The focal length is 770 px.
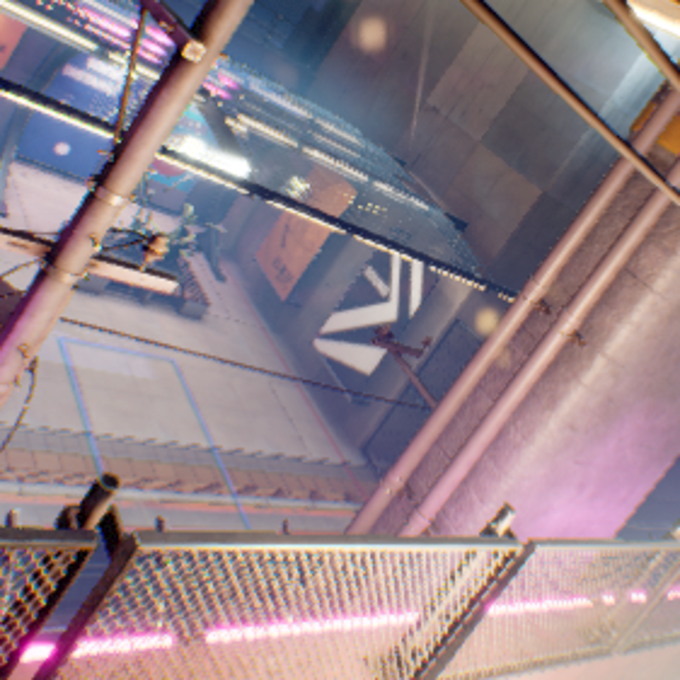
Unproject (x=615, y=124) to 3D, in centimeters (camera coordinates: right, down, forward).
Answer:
(747, -584, 1951)

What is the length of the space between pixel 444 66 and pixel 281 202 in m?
12.1

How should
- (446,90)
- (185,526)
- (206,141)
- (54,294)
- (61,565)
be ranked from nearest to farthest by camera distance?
(61,565)
(54,294)
(185,526)
(446,90)
(206,141)

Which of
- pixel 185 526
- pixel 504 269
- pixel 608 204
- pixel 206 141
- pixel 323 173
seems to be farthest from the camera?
pixel 206 141

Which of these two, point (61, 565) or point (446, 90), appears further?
point (446, 90)

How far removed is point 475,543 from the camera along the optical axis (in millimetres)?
4212

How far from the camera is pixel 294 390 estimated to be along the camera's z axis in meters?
23.8

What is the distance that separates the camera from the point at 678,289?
23.5 ft

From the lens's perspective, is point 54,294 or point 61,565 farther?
point 54,294

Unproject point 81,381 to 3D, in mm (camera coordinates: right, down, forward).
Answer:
(-5594, 683, 18498)

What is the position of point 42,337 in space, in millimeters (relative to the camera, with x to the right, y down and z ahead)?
(-1776, -76, 5068)

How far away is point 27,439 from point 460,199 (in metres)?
12.4

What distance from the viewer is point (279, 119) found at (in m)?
28.8

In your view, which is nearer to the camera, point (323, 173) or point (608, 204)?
point (608, 204)

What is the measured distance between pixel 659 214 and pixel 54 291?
519cm

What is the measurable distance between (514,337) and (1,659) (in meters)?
6.05

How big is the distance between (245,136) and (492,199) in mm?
11512

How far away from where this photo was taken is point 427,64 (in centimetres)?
2406

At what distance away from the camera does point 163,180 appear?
92.7 feet

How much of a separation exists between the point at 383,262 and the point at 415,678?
1816 centimetres

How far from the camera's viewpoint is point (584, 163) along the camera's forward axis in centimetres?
1991

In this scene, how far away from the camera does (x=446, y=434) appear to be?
340 inches

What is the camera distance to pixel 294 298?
26016 mm
